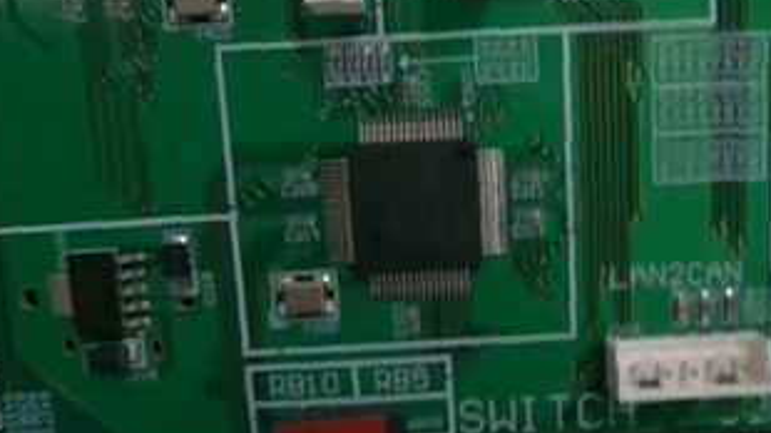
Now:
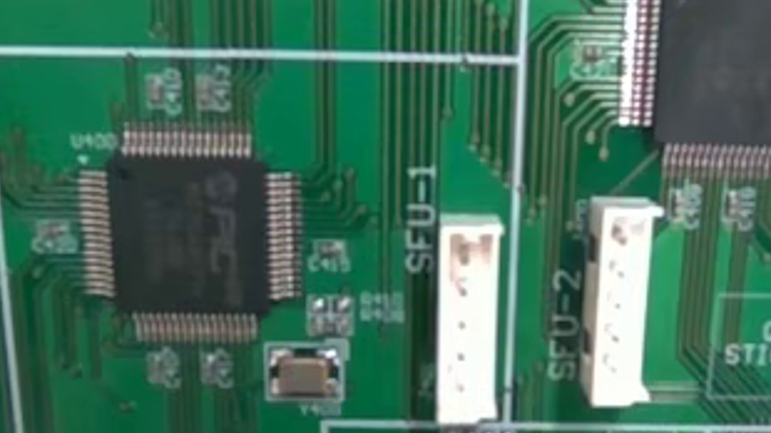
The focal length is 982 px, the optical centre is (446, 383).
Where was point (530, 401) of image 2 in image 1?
[400, 12]
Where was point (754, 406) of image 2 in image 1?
[605, 4]
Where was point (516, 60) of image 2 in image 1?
out of view
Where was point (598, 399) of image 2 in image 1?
out of view
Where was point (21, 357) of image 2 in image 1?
out of view
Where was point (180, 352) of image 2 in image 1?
out of view
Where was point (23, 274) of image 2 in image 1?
out of view
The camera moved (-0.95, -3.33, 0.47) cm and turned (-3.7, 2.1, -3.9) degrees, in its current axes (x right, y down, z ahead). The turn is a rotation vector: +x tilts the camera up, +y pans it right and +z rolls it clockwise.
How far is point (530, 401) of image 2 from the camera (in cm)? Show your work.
In image 1: (400, 12)
Lens distortion: small
Without the rotation = (400, 12) rotated by (3.7, -2.1, 3.9) degrees = (390, -67)
Disparity in y = -67 - 401 = -468 px
Pixels from centre = -67 - 383 = -450 px
Depth = (focal length × move down - pixels from centre × move ahead) / disparity = (982 × (-3.33) - (-450) × 0.47) / (-468) = (-3270.06 - (-211.5)) / (-468) = -3058.56 / (-468) = 6.5 cm
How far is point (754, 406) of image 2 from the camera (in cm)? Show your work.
In image 1: (605, 4)
Lens distortion: small
Without the rotation = (605, 4) rotated by (3.7, -2.1, 3.9) degrees = (600, -57)
Disparity in y = -57 - 406 = -463 px
Pixels from centre = -57 - 383 = -440 px
Depth = (focal length × move down - pixels from centre × move ahead) / disparity = (982 × (-3.33) - (-440) × 0.47) / (-463) = (-3270.06 - (-206.8)) / (-463) = -3063.26 / (-463) = 6.6 cm
